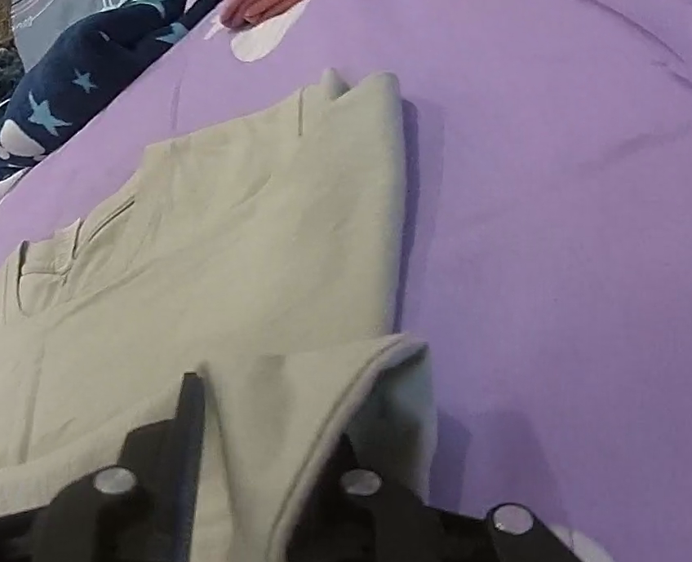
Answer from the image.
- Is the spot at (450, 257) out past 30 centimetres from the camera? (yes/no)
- no
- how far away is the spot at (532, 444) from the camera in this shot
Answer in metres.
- Roughly 0.108 metres.
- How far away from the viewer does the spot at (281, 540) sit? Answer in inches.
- About 2.9 inches.
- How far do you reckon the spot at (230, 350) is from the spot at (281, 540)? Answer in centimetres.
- Looks like 9.5 centimetres.
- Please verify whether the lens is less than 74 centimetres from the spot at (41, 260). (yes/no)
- yes
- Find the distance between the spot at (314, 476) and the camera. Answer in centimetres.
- The camera is 8.3 centimetres from the spot at (314, 476).
